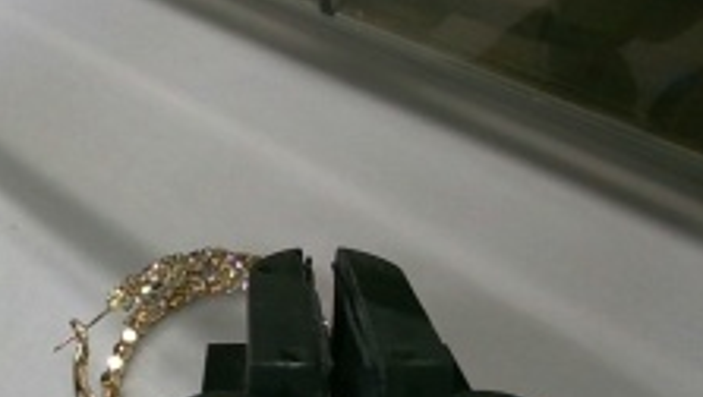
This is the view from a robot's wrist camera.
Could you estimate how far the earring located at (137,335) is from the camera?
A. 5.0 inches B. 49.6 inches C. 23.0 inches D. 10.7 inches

A

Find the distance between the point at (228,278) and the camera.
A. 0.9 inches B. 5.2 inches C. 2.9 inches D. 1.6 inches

B

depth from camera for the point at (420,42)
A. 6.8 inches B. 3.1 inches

A

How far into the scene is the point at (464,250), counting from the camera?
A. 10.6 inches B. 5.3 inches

B

